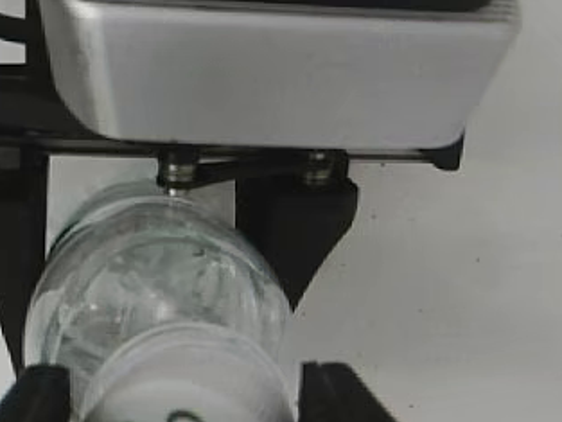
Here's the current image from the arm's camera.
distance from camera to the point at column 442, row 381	30.5 centimetres
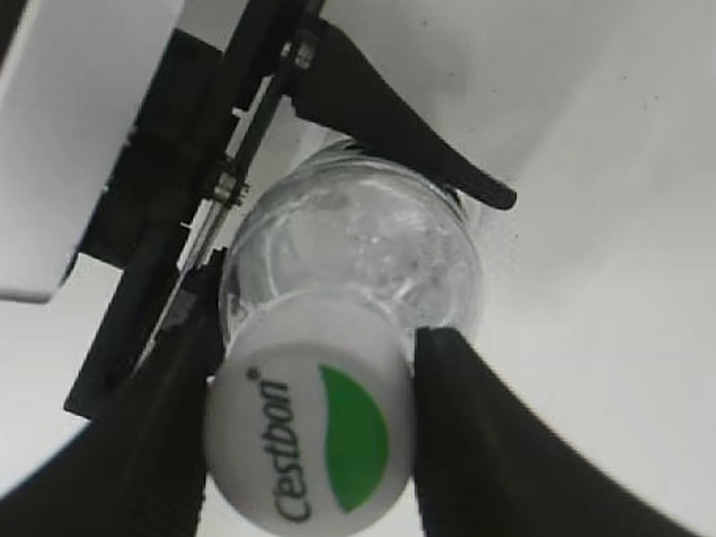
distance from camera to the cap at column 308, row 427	10.3 centimetres
